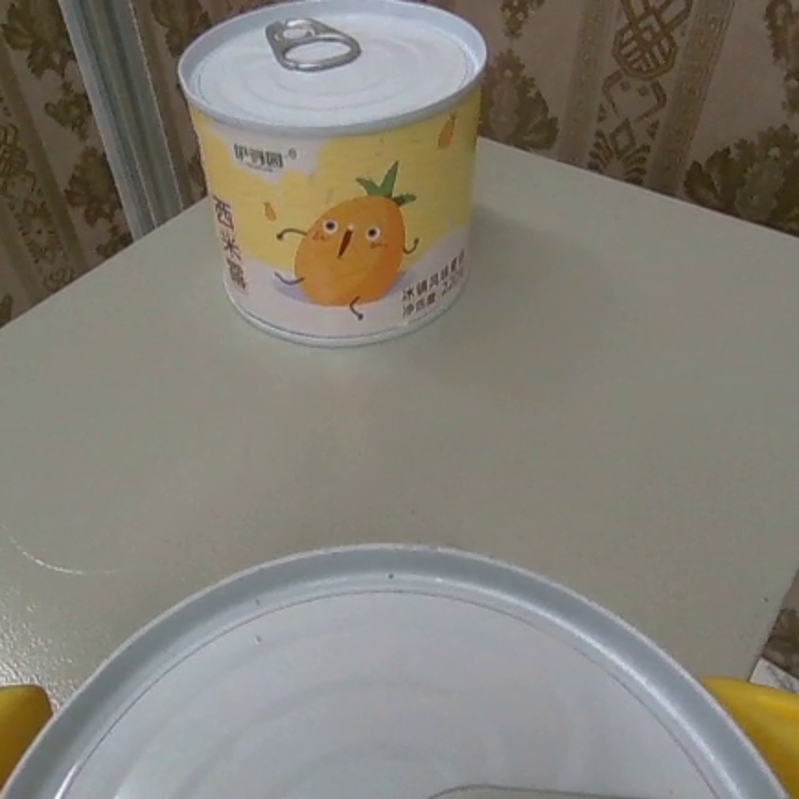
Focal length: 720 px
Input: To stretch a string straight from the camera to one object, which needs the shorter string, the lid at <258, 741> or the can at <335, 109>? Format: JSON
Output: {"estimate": "the lid"}
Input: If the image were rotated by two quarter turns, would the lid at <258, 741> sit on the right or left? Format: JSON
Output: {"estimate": "right"}
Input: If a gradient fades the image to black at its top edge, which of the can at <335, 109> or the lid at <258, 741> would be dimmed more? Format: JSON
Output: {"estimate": "the can"}
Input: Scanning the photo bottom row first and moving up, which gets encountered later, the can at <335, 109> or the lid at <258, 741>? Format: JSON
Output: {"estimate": "the can"}
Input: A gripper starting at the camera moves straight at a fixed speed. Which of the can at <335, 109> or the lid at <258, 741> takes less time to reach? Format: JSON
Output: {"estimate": "the lid"}
